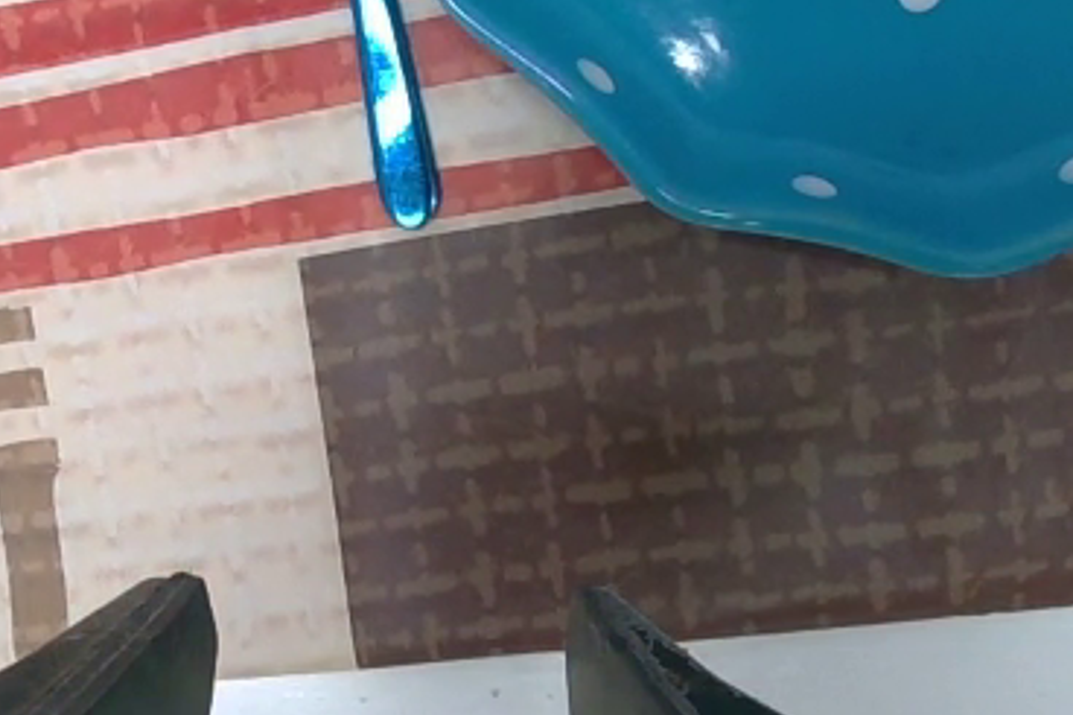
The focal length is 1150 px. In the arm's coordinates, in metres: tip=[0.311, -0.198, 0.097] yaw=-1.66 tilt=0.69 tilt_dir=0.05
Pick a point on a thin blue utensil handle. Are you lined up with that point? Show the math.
Thin blue utensil handle: at (392, 91)
Spot straight below the gripper: (439, 472)
Gap right in the image ~ -0.008 m
Gap up in the image ~ 0.073 m
Image right, in the arm's axes = (cos(yaw), sin(yaw)) = (cos(-1.66), sin(-1.66)) = (-0.089, -0.996)
Image up, in the arm's axes = (-sin(yaw), cos(yaw)) = (0.996, -0.089)
Move = gap right * image right + gap up * image up = -0.008 * (-0.089, -0.996) + 0.073 * (0.996, -0.089) = (0.073, 0.001) m
New position = tip + move = (0.311, -0.198) + (0.073, 0.001) = (0.384, -0.197) m
Distance to move = sqrt(0.073**2 + 0.001**2) = 0.073 m
Lined up (within 0.02 m)? 0.073 >= 0.02, so no
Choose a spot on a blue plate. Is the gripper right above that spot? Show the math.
Blue plate: at (951, 18)
Spot straight below the gripper: (439, 472)
Gap right in the image ~ 0.088 m
Gap up in the image ~ 0.082 m
Image right, in the arm's axes = (cos(yaw), sin(yaw)) = (cos(-1.66), sin(-1.66)) = (-0.089, -0.996)
Image up, in the arm's axes = (-sin(yaw), cos(yaw)) = (0.996, -0.089)
Move = gap right * image right + gap up * image up = 0.088 * (-0.089, -0.996) + 0.082 * (0.996, -0.089) = (0.074, -0.095) m
New position = tip + move = (0.311, -0.198) + (0.074, -0.095) = (0.385, -0.293) m
Distance to move = sqrt(0.074**2 + (-0.095)**2) = 0.120 m
Lined up (within 0.02 m)? 0.120 >= 0.02, so no
